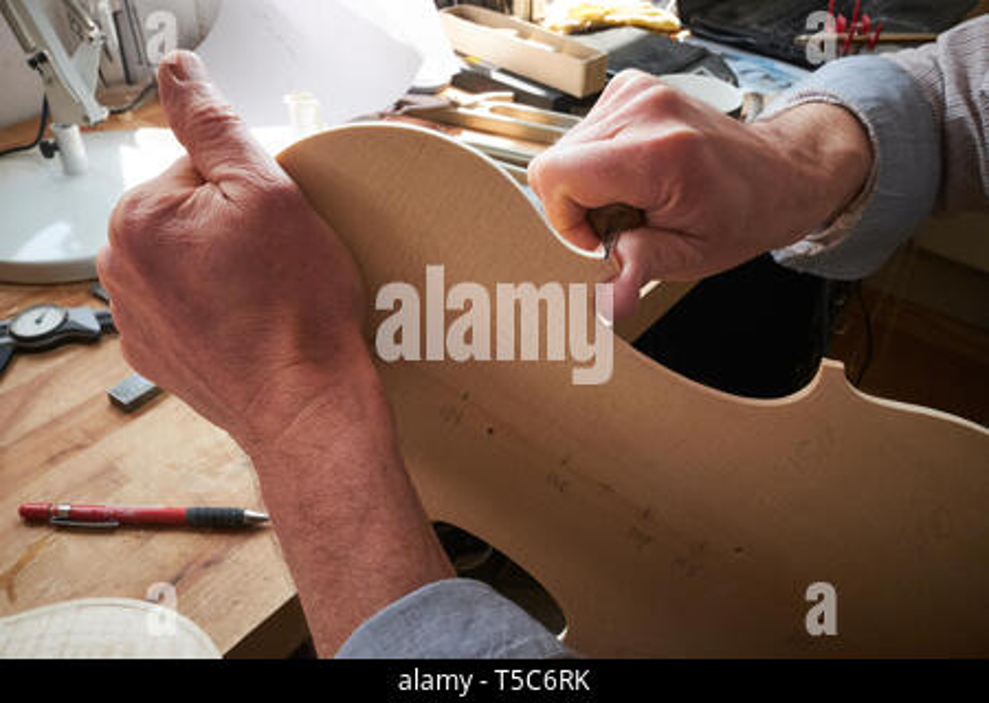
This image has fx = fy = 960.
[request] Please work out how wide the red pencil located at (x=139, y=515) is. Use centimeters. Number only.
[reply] 0.9
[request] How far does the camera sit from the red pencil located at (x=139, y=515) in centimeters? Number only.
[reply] 54.4
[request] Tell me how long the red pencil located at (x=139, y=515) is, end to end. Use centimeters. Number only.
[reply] 14.0
